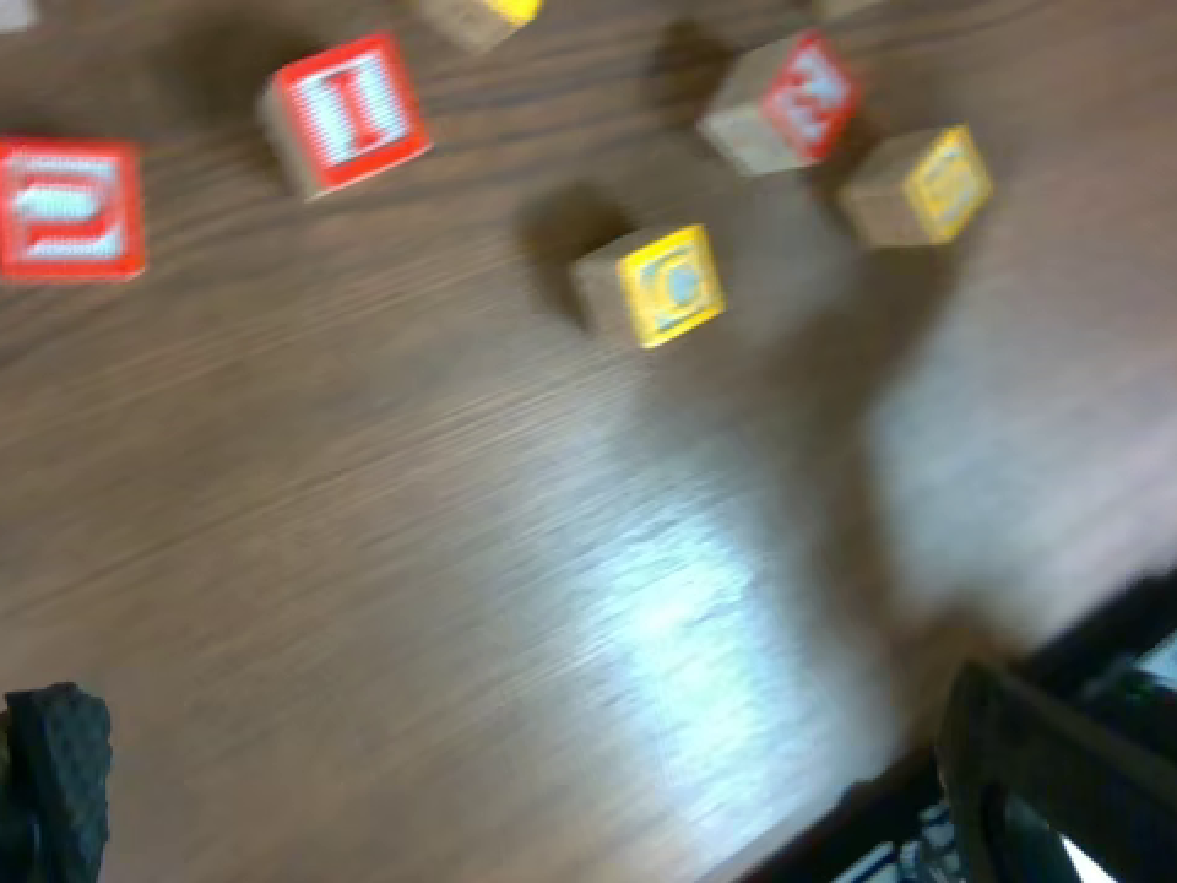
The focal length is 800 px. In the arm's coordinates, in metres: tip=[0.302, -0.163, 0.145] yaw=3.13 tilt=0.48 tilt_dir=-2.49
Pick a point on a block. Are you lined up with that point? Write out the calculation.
Block: pixel (342, 114)
Going straight down, the gripper lands at: (295, 469)
Error right in the picture ≈ 0.010 m
Error up in the picture ≈ 0.096 m
Picture right, in the arm's axes = (cos(yaw), sin(yaw)) = (cos(3.13), sin(3.13)) = (-1.000, 0.012)
Picture up, in the arm's axes = (-sin(yaw), cos(yaw)) = (-0.012, -1.000)
Move = error right × picture right + error up × picture up = 0.010 × (-1.000, 0.012) + 0.096 × (-0.012, -1.000) = (-0.011, -0.096) m
Goal = tip + move = (0.302, -0.163) + (-0.011, -0.096) = (0.291, -0.259) m
Distance to move = √((-0.011)² + (-0.096)²) = 0.097 m
Lined up (within 0.02 m)? 0.097 ≥ 0.02, so no
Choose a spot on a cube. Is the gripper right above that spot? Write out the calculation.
Cube: pixel (783, 106)
Going straight down, the gripper lands at: (295, 469)
Error right in the picture ≈ 0.150 m
Error up in the picture ≈ 0.113 m
Picture right, in the arm's axes = (cos(yaw), sin(yaw)) = (cos(3.13), sin(3.13)) = (-1.000, 0.012)
Picture up, in the arm's axes = (-sin(yaw), cos(yaw)) = (-0.012, -1.000)
Move = error right × picture right + error up × picture up = 0.150 × (-1.000, 0.012) + 0.113 × (-0.012, -1.000) = (-0.151, -0.111) m
Goal = tip + move = (0.302, -0.163) + (-0.151, -0.111) = (0.151, -0.274) m
Distance to move = √((-0.151)² + (-0.111)²) = 0.187 m
Lined up (within 0.02 m)? 0.187 ≥ 0.02, so no
